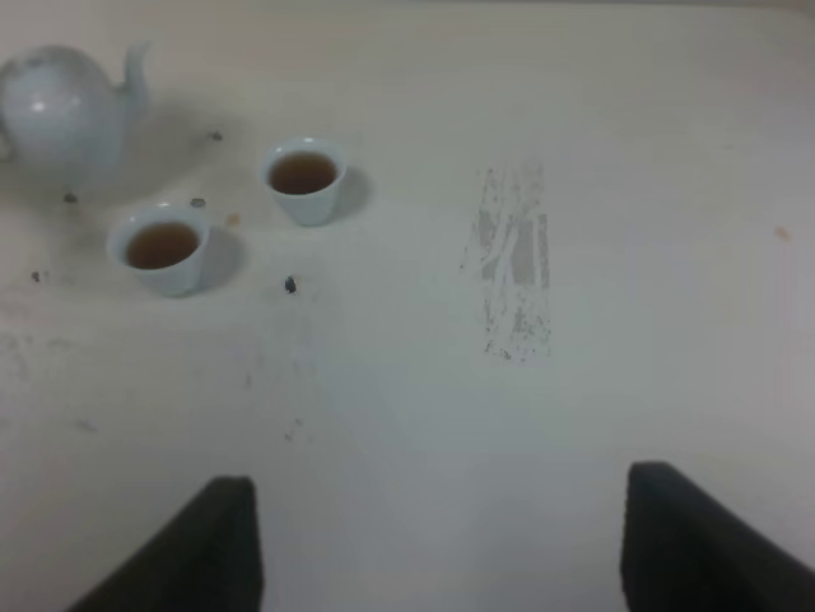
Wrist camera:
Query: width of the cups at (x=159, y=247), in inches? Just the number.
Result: 2.1
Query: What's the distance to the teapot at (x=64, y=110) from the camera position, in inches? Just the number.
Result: 16.7
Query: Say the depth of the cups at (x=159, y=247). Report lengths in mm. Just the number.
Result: 473
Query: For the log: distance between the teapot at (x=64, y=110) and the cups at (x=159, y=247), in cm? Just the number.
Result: 9.3
